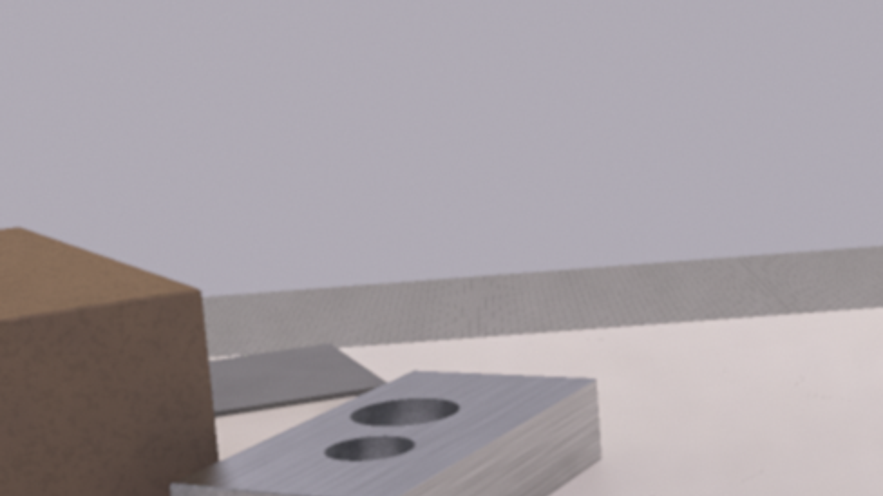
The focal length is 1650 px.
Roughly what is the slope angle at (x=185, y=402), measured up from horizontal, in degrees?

90

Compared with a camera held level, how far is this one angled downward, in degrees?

8

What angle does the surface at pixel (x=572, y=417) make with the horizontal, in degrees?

90

